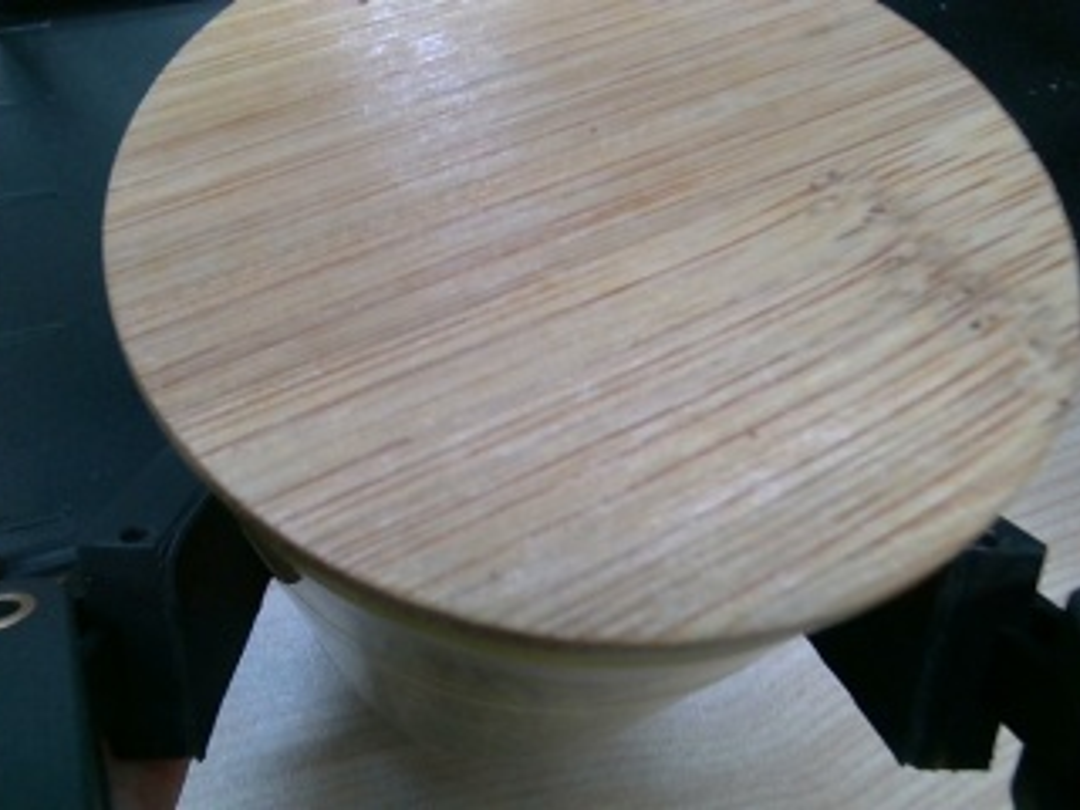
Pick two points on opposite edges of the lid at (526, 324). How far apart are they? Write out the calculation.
Physical size ≈ 7.3 cm
Endpoints: (119, 324), (1078, 324)
Size in pixels = 1078 - 119 = 959 px
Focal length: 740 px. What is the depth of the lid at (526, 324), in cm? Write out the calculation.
Depth = focal length × physical size / size in pixels = 740 × 7.3 / 959 = 5.6 cm
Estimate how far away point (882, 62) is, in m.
0.07
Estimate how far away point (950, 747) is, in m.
0.07
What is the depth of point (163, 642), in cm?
6.5
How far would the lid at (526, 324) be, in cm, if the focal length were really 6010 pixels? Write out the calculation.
Depth = focal length × physical size / size in pixels = 6010 × 7.3 / 959 = 45.7 cm
